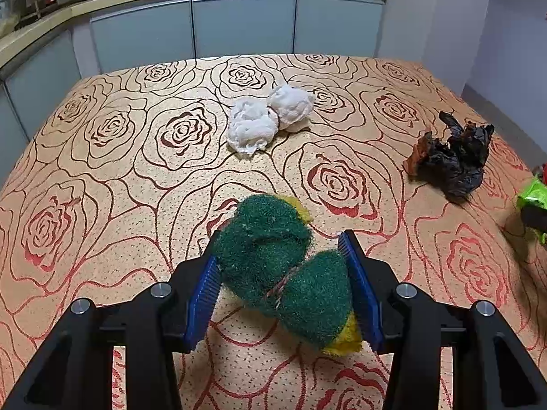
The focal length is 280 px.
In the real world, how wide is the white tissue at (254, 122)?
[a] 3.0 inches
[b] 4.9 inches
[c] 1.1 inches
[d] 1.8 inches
d
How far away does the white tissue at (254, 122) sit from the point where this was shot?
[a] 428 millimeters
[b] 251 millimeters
b
